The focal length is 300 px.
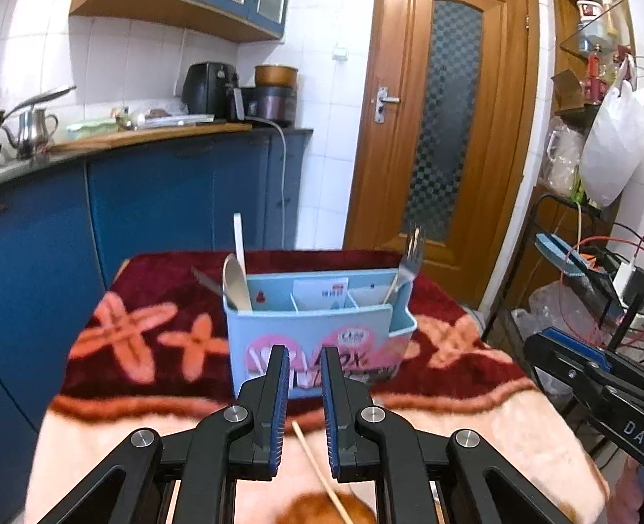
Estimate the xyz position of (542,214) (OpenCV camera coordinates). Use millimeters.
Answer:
(661, -150, 731)

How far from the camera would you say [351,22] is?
122.5cm

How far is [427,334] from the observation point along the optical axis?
1.335 ft

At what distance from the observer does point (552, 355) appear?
0.436 ft

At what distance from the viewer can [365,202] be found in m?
1.523

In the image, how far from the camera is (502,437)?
0.248m

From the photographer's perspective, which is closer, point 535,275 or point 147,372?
point 147,372

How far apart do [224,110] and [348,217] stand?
84.5cm

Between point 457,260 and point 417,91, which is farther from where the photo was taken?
point 457,260

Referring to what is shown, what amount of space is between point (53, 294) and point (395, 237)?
147.6 centimetres

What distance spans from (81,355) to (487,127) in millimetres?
1631

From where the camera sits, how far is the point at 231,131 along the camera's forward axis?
3.055ft

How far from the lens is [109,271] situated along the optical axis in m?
0.638

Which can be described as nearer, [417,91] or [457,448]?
[457,448]

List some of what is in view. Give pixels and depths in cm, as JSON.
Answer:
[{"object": "wooden chopstick", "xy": [334, 496], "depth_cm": 19.1}, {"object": "wooden spoon", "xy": [236, 287], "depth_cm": 25.8}, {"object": "fork", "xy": [406, 261], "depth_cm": 32.2}]

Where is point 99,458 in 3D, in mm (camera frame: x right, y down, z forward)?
(-193, 170, 171)

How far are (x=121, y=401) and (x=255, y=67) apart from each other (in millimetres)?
1543

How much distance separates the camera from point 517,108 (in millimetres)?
1127
